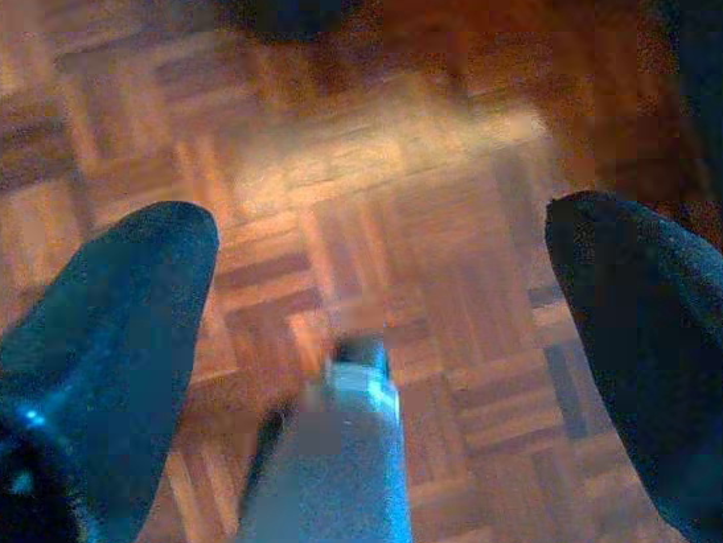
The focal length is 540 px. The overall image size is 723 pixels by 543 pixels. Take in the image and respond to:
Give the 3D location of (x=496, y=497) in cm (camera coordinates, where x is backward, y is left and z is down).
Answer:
(-65.1, -16.4, 27.5)

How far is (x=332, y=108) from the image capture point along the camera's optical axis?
63.2 cm

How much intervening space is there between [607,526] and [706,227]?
38.4cm

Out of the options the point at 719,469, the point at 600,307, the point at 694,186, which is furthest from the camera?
the point at 694,186

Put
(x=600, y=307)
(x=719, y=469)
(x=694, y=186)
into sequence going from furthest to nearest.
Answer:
(x=694, y=186) > (x=600, y=307) > (x=719, y=469)

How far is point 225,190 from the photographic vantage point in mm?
645

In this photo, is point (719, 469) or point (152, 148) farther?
point (152, 148)

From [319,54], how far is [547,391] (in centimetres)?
48.9

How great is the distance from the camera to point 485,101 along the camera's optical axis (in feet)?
2.030

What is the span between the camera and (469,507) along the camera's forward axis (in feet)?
2.137

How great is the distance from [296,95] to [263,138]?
0.064 metres

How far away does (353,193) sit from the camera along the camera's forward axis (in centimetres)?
62.4

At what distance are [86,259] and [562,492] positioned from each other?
0.697 metres

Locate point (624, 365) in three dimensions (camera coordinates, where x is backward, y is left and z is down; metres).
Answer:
(-0.077, -0.038, 0.014)

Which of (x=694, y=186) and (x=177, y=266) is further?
(x=694, y=186)

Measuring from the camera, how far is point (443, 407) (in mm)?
643

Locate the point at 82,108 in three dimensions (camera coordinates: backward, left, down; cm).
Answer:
(-66.9, 34.5, -20.2)

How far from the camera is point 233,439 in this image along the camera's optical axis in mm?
661

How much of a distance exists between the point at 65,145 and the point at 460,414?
0.587m

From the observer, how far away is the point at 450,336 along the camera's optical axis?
63.7 centimetres

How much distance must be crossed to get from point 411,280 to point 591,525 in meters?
0.375

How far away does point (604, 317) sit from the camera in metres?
0.083

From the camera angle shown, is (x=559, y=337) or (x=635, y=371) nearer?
(x=635, y=371)
